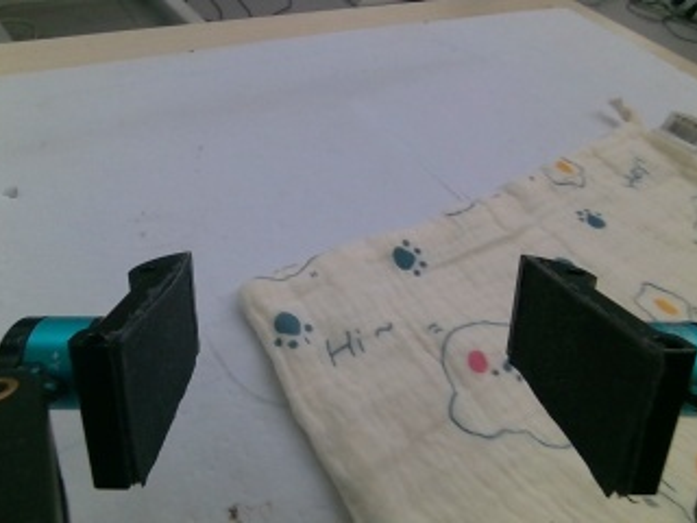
**Is the spot at (406, 192) out past 40 cm from the camera?**
nope

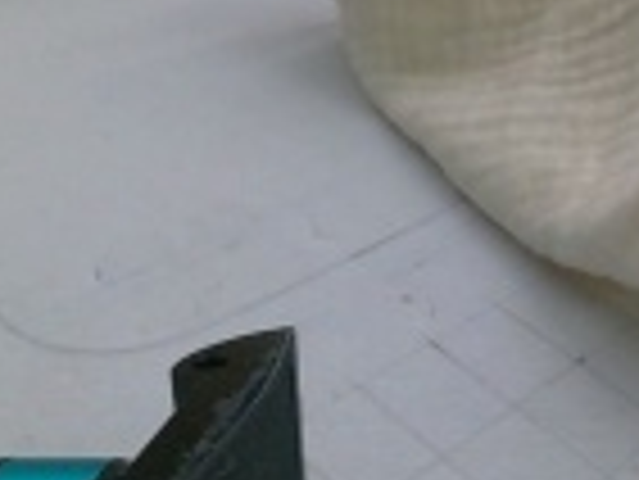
**Is the spot at (369, 350) out past 11 cm from the camera?**
yep

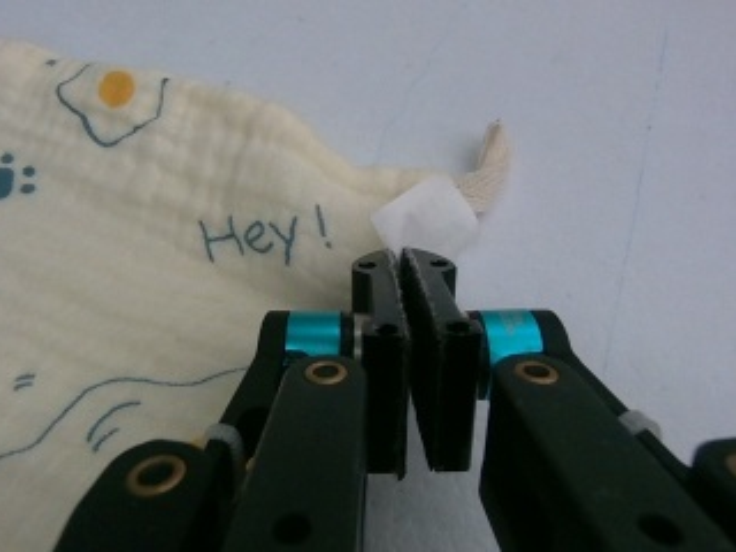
**Is the spot at (162, 164) out past 6 cm from the camera?**
yep

